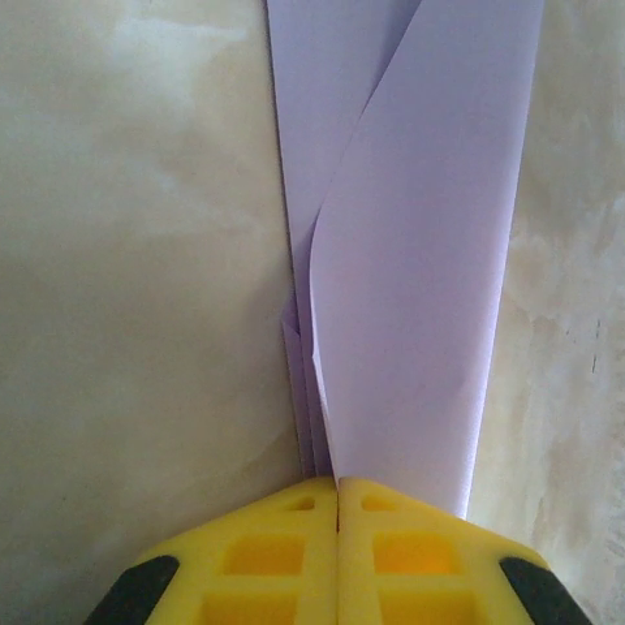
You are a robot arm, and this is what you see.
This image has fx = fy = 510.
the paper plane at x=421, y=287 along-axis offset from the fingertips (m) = 0.023
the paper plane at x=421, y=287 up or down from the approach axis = up
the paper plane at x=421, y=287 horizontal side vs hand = right
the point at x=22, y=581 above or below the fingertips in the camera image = below
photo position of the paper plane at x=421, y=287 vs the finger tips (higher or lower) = higher
